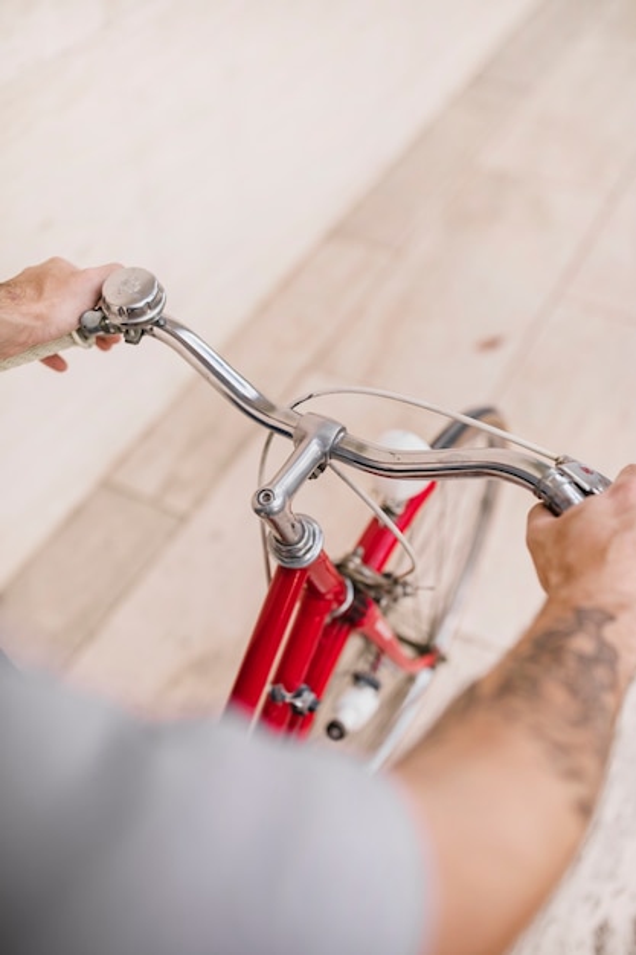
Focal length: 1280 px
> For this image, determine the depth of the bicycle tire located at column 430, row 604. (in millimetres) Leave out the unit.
1732
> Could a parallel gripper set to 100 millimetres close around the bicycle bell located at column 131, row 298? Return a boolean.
True
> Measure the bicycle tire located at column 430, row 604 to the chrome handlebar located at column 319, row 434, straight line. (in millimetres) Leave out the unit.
774
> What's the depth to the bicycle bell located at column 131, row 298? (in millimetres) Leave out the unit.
1058
